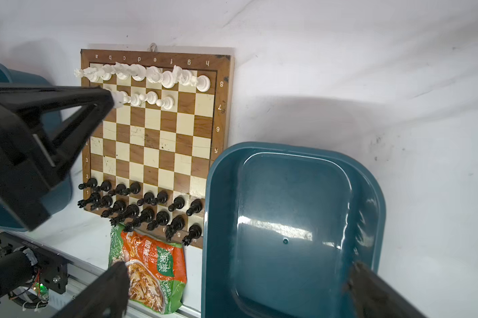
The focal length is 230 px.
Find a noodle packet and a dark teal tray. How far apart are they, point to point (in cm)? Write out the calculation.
Noodle packet: pixel (152, 258), depth ~ 33.9 cm
Dark teal tray: pixel (295, 208), depth ~ 27.2 cm
Offset across the image ~ 21.7 cm
Depth offset = 33.9 - 27.2 = 6.7 cm
Distance = sqrt(offset across the image**2 + depth offset**2) = sqrt(21.7**2 + 6.7**2) = 22.7 cm
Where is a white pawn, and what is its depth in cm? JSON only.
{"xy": [165, 103], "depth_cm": 29.4}
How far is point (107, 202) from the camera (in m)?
0.347
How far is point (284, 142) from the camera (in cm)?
27.0
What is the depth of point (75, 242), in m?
0.417
